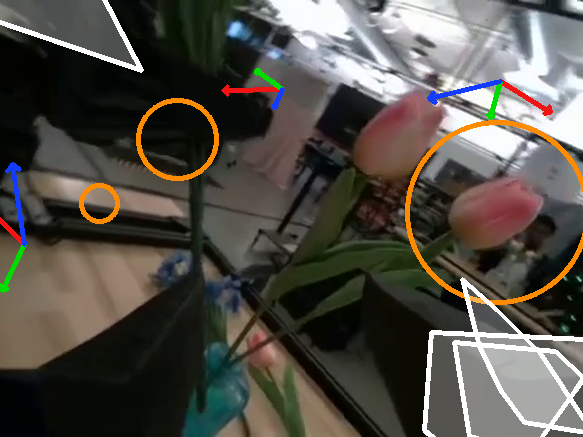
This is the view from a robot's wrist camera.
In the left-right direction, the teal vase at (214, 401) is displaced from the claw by 40 millimeters left.
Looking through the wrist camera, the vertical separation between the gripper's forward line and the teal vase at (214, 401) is 190 millimeters down.
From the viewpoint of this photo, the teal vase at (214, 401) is 315 millimeters away.
